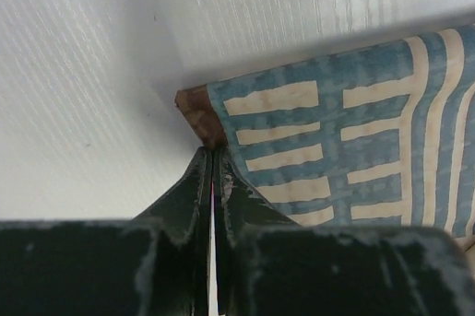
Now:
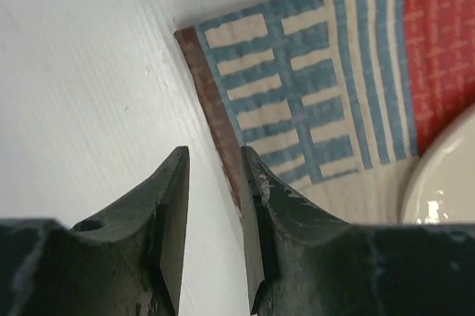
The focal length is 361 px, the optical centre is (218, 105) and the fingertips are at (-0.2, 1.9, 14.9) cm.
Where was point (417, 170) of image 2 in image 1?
out of view
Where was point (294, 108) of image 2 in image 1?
[336, 185]
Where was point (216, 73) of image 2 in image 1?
[233, 141]
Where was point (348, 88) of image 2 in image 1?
[412, 165]
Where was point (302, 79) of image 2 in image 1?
[353, 152]
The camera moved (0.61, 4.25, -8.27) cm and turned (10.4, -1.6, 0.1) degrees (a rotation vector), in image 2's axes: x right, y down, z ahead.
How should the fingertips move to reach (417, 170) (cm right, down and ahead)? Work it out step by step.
Match in image 1: out of view, so can't triangulate
Depth by eye ≈ 23.8 cm
Right of the camera ≈ 13.3 cm
Down from the camera ≈ 4.4 cm
From the fingertips = (right, down, depth) − fingertips = (13.3, 4.4, 23.8) − (-0.2, 1.9, 14.9) = (13.5, 2.5, 8.9) cm
Between the fingers? no
